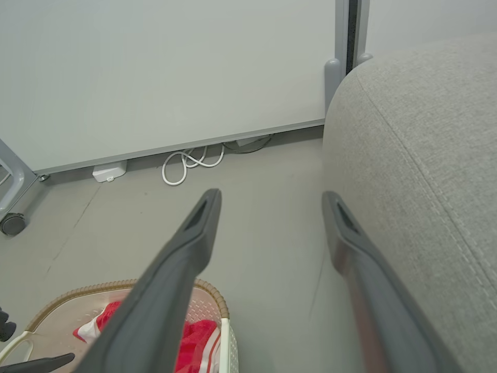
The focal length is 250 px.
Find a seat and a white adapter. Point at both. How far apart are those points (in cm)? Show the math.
Seat: pixel (488, 182), depth ~ 15.8 cm
White adapter: pixel (109, 170), depth ~ 79.7 cm
Offset across the image ~ 66.4 cm
Depth offset = 79.7 - 15.8 = 63.9 cm
Straight-line distance = sqrt(offset across the image**2 + depth offset**2) = sqrt(66.4**2 + 63.9**2) = 92.2 cm
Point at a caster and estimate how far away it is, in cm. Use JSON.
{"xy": [11, 224], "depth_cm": 67.7}
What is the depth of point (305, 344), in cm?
41.4
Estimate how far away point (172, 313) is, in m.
0.07
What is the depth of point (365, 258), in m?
0.07
